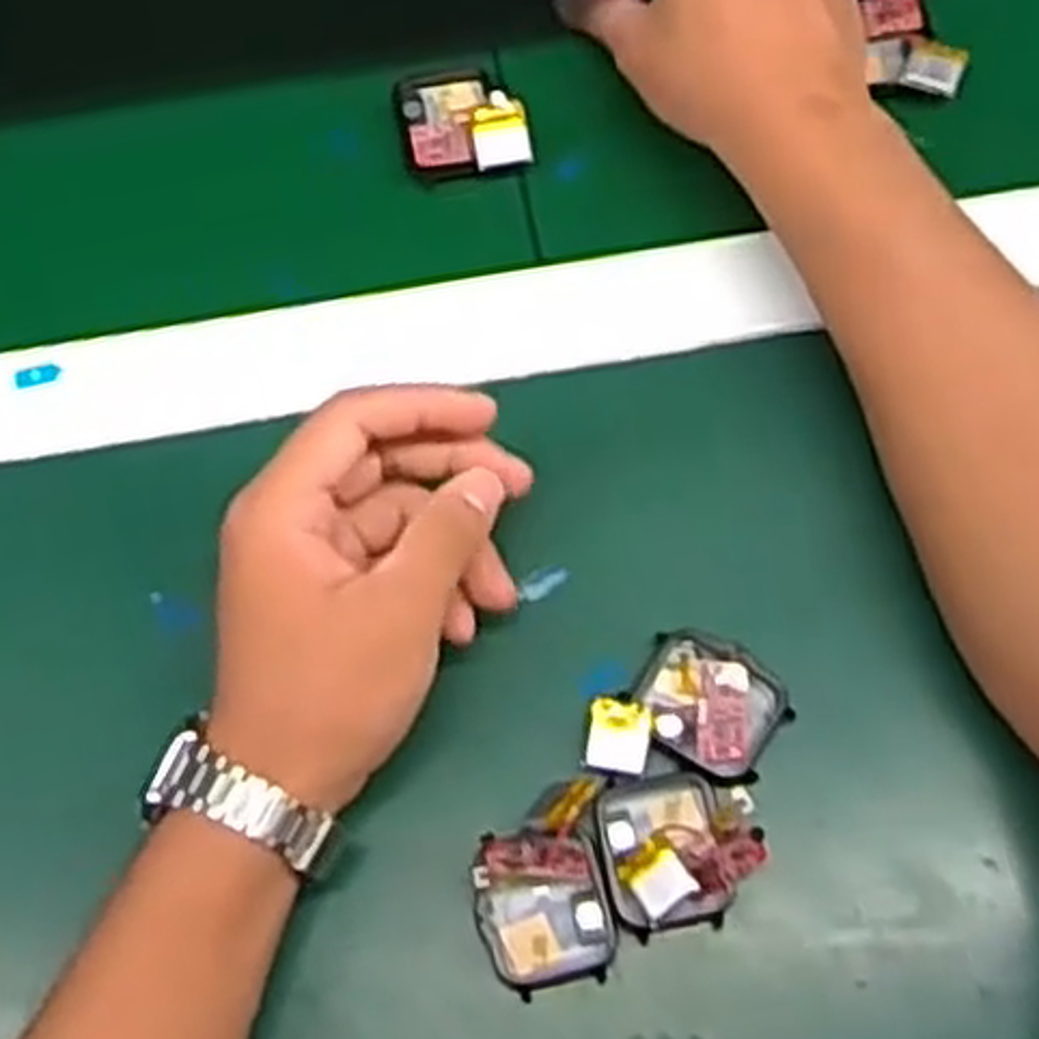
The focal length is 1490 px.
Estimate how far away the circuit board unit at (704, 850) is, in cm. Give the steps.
Endpoints: (597, 854), (768, 854)
Real span ≈ 5.1 cm
Span in the image = 768 - 597 = 171 px
Depth = focal length * real span / span in the image = 1490 * 5.1 / 171 = 44.4 cm
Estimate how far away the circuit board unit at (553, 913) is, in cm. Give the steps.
Endpoints: (518, 828), (561, 984)
Real span ≈ 4.9 cm
Span in the image = sqrt((561 - 518)^2 + (984 - 828)^2) = 162 px
Depth = focal length * real span / span in the image = 1490 * 4.9 / 162 = 45.1 cm
